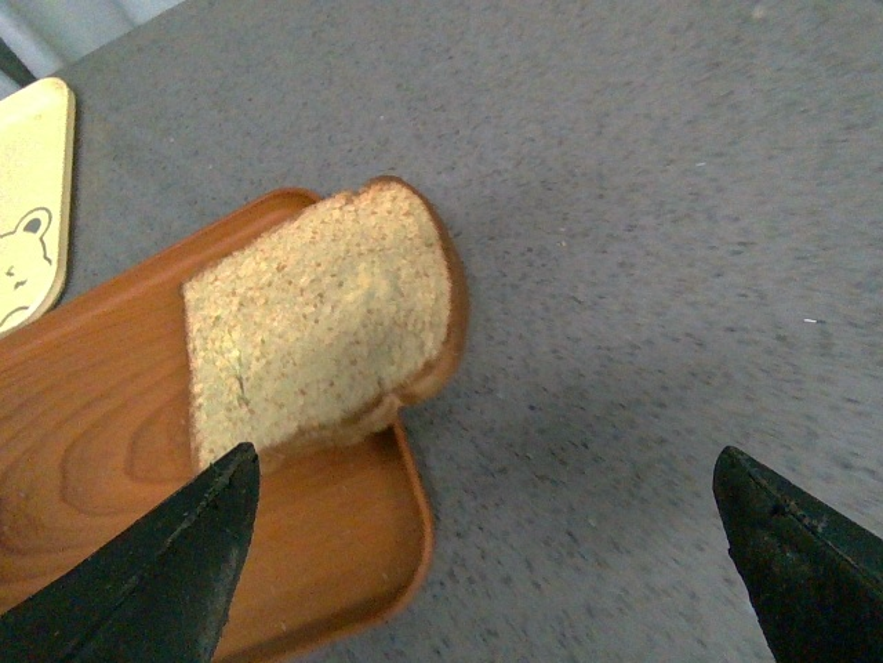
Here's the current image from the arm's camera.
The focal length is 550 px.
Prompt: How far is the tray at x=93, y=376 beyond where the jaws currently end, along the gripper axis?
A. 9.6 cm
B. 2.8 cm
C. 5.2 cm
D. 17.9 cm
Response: D.

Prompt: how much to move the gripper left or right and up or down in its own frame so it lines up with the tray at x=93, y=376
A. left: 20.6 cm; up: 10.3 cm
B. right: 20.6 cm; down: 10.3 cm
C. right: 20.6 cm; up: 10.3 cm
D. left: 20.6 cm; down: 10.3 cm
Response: D.

